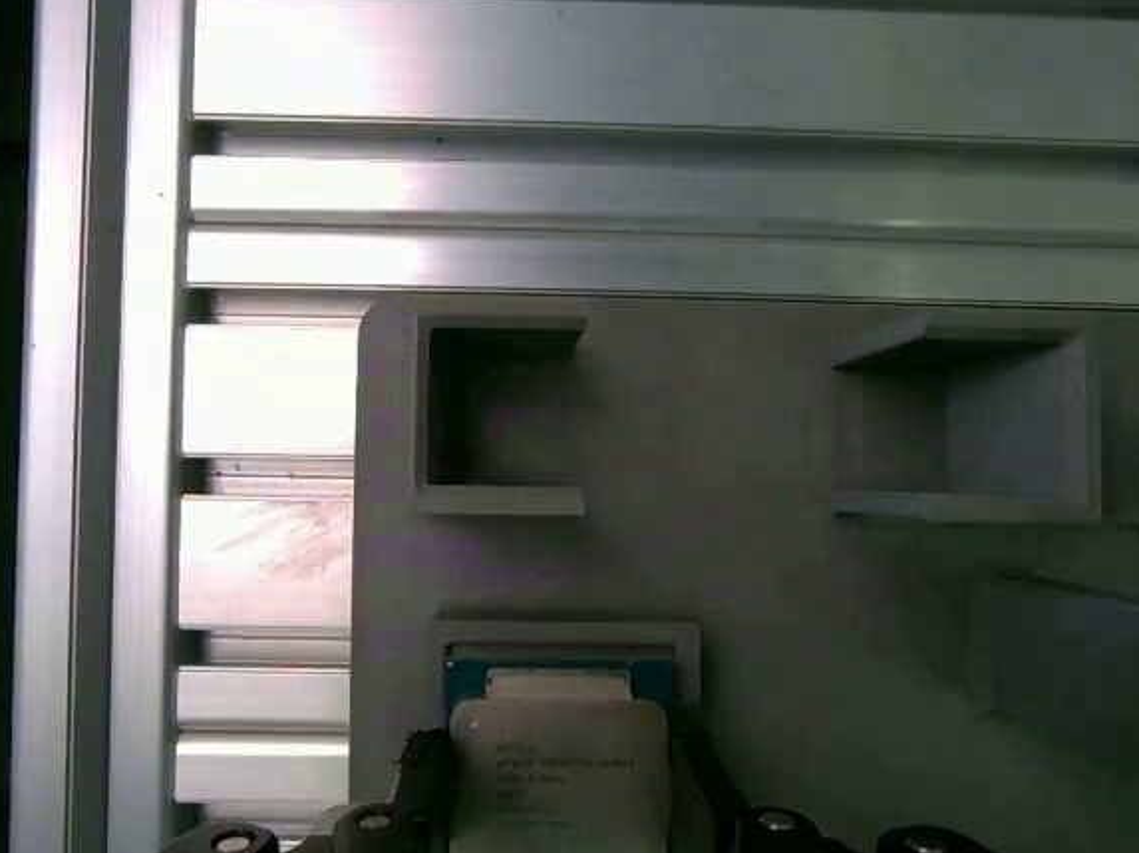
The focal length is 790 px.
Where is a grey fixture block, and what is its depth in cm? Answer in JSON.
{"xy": [971, 420], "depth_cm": 17.0}
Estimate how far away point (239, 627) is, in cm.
18.4
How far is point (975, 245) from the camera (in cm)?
18.8
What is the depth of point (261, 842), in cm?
10.4
